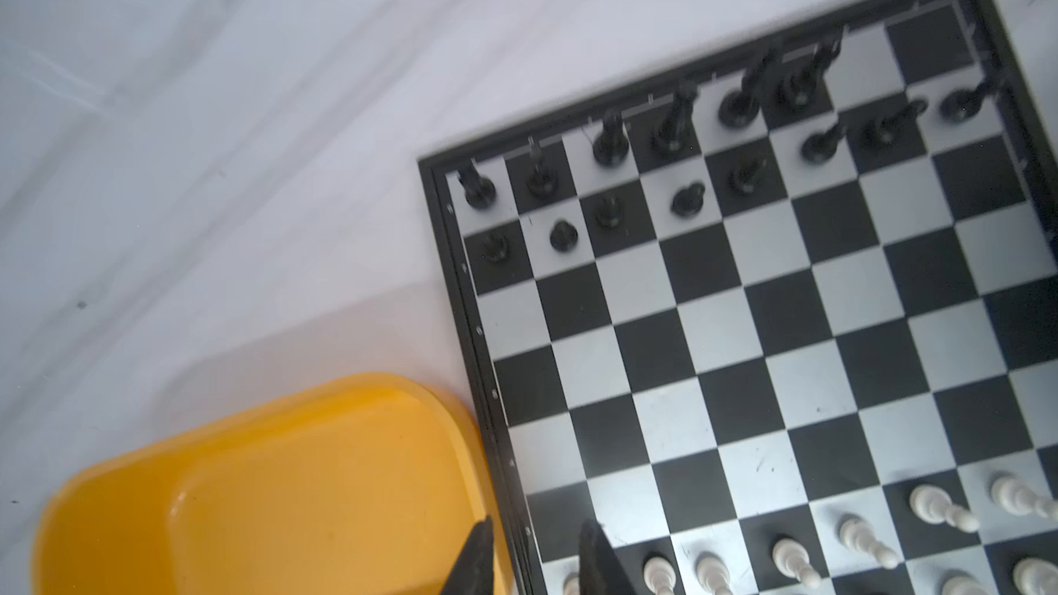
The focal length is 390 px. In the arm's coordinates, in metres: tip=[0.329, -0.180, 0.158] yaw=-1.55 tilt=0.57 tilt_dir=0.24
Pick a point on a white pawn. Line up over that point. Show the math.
White pawn: pixel (933, 505)
Spot straight below the gripper: (564, 442)
Error right in the picture ≈ 0.176 m
Error up in the picture ≈ -0.022 m
Picture right, in the arm's axes = (cos(yaw), sin(yaw)) = (cos(-1.55), sin(-1.55)) = (0.021, -1.000)
Picture up, in the arm's axes = (-sin(yaw), cos(yaw)) = (1.000, 0.021)
Move = error right · picture right + error up · picture up = 0.176 · (0.021, -1.000) + (-0.022) · (1.000, 0.021) = (-0.018, -0.176) m
Goal = tip + move = (0.329, -0.180) + (-0.018, -0.176) = (0.311, -0.356) m
Distance to move = √((-0.018)² + (-0.176)²) = 0.177 m
Already lined up (within 0.02 m)? 0.177 ≥ 0.02, so no
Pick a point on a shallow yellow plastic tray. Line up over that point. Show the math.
Shallow yellow plastic tray: pixel (249, 551)
Spot straight below the gripper: (564, 442)
Error right in the picture ≈ -0.209 m
Error up in the picture ≈ -0.074 m
Picture right, in the arm's axes = (cos(yaw), sin(yaw)) = (cos(-1.55), sin(-1.55)) = (0.021, -1.000)
Picture up, in the arm's axes = (-sin(yaw), cos(yaw)) = (1.000, 0.021)
Move = error right · picture right + error up · picture up = -0.209 · (0.021, -1.000) + (-0.074) · (1.000, 0.021) = (-0.078, 0.207) m
Goal = tip + move = (0.329, -0.180) + (-0.078, 0.207) = (0.251, 0.027) m
Distance to move = √((-0.078)² + 0.207²) = 0.221 m
Already lined up (within 0.02 m)? 0.221 ≥ 0.02, so no
